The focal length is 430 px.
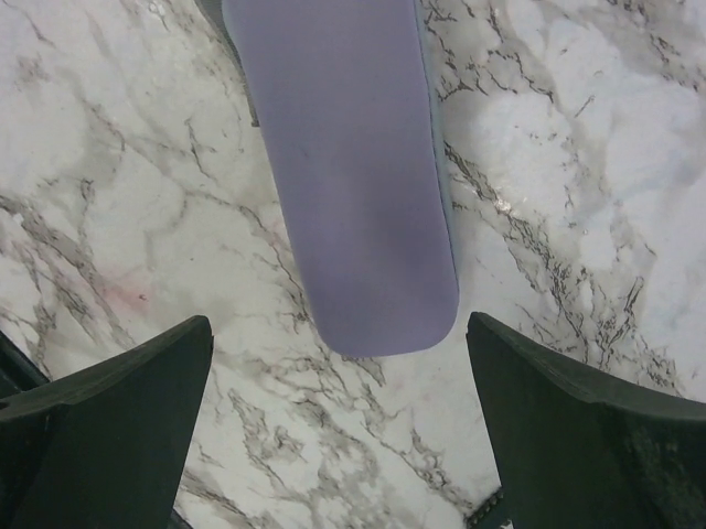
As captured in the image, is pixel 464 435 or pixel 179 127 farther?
pixel 464 435

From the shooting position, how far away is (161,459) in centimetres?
10.9

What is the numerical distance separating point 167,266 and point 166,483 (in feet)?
0.532

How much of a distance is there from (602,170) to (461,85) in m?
0.080

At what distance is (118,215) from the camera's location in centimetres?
24.1

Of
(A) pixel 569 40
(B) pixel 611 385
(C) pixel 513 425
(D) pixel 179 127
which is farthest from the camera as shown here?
(D) pixel 179 127

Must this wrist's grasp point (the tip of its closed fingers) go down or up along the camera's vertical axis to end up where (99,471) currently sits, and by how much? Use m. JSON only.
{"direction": "down", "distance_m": 0.020}

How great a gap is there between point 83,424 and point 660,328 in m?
0.268

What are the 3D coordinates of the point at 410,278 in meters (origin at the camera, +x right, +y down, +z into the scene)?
(0.023, 0.005, 0.183)

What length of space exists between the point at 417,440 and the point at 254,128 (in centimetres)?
21.7

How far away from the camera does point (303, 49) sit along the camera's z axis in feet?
0.497

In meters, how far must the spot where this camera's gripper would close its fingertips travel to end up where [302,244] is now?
0.049

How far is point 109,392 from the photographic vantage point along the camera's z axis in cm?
8.7

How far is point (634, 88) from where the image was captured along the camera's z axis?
0.191 metres

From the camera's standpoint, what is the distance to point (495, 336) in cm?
11.9

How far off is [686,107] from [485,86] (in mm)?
90

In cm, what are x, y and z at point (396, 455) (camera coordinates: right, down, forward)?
(2.8, 12.8, 29.3)

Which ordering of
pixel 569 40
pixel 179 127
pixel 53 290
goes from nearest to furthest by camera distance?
pixel 569 40 → pixel 179 127 → pixel 53 290

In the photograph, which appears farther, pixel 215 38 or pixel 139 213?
pixel 139 213

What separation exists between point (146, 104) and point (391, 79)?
0.437 ft

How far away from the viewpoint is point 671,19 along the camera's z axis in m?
0.179

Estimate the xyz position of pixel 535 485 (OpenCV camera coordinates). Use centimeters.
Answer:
(3.9, 4.8, 9.3)

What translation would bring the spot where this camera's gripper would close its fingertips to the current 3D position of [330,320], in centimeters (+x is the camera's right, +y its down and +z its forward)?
(-0.6, 0.5, 4.8)

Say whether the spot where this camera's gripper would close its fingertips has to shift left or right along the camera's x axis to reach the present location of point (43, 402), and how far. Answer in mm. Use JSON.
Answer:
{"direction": "left", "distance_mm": 51}

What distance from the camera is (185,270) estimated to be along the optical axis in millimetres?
251

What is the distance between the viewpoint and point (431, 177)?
0.551ft

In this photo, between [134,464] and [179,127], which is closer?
[134,464]
